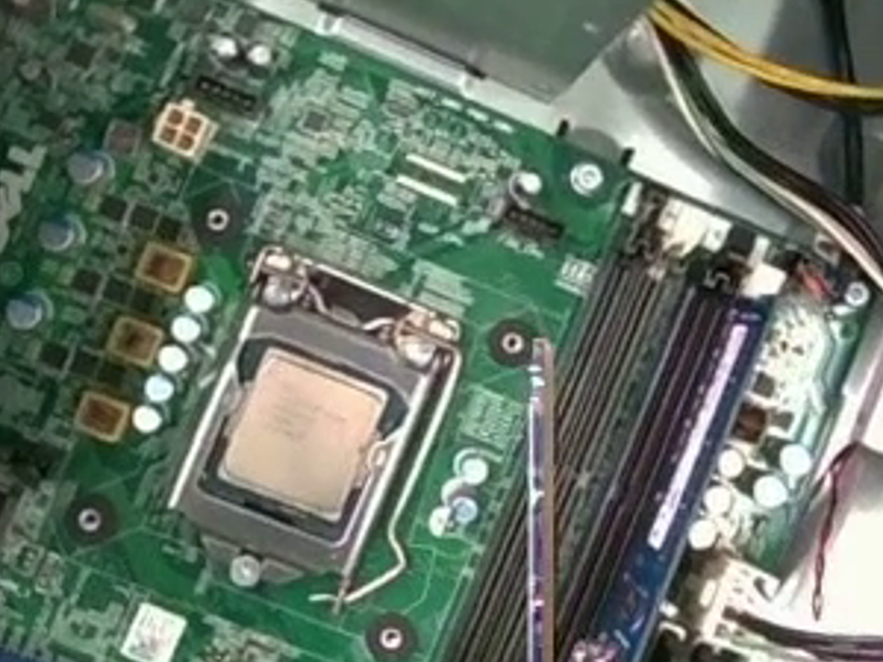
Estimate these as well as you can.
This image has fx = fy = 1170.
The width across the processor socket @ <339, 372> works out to five centimetres.
